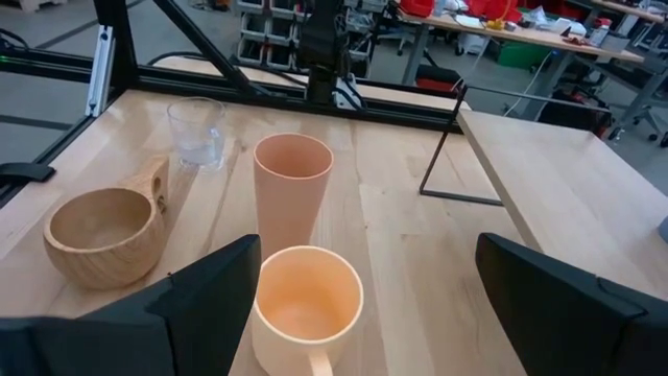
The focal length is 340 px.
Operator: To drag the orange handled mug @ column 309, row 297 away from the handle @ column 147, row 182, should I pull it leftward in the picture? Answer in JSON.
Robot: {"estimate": "no"}
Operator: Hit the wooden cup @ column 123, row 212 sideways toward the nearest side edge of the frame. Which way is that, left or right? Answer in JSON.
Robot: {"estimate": "left"}
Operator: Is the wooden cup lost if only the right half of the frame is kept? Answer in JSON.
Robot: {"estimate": "yes"}
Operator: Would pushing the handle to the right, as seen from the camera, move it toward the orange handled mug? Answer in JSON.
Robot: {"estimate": "yes"}
